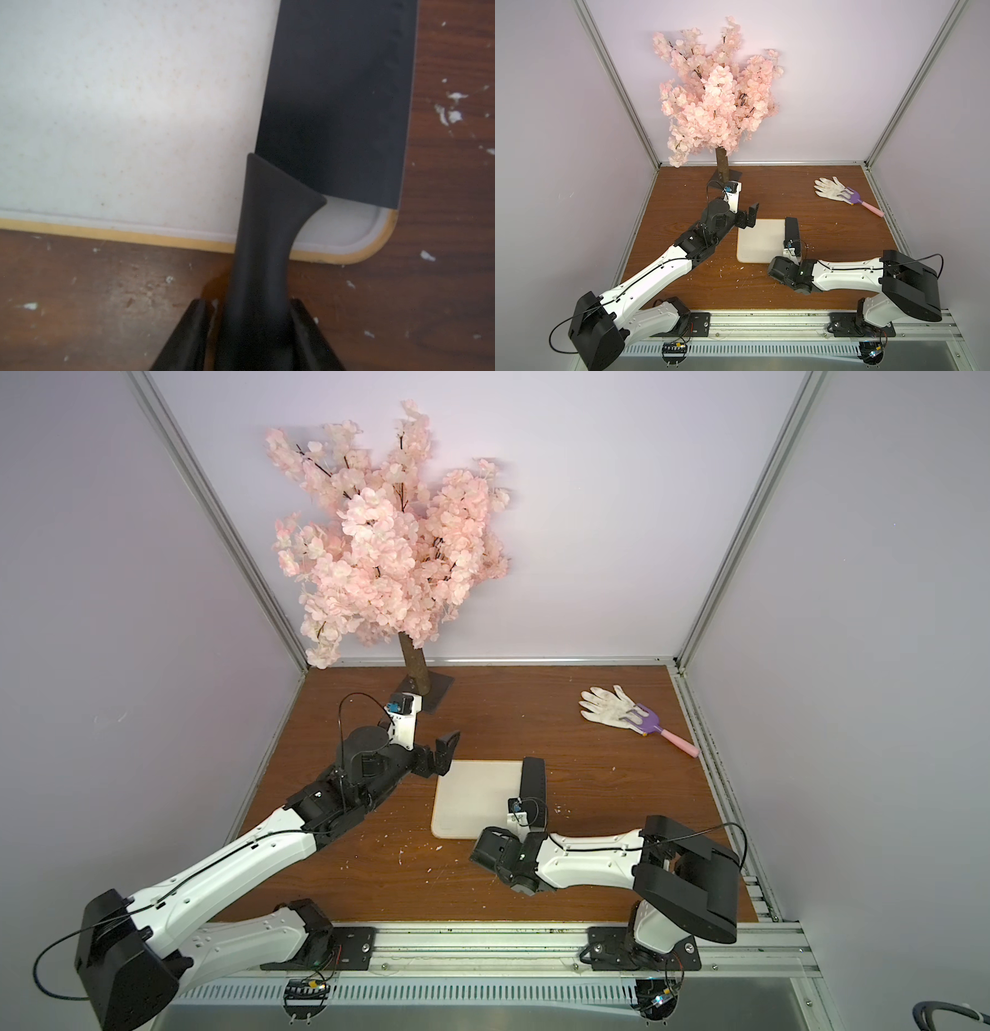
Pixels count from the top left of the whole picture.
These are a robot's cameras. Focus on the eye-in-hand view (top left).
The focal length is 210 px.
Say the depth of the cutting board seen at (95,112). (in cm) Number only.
10.0

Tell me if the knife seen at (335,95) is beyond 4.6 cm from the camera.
yes

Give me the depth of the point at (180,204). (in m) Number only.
0.099

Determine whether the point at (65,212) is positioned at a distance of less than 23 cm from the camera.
yes

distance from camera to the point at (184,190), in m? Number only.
0.100

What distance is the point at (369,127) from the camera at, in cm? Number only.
10.1

